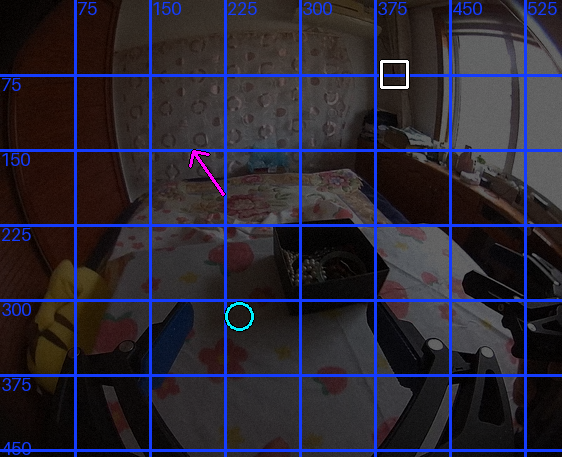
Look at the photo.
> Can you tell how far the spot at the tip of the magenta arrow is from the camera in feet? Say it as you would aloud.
Six feet
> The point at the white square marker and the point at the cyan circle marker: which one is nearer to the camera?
The point at the cyan circle marker
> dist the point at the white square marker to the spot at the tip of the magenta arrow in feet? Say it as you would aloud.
Seven feet
